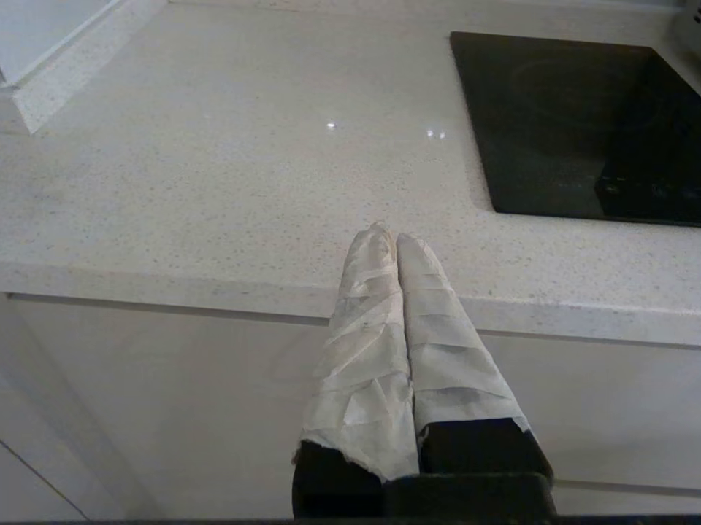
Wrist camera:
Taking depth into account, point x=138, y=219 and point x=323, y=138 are 0.207m apart.
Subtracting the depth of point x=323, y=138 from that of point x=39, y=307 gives -0.086m.
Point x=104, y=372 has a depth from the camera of 0.495m.
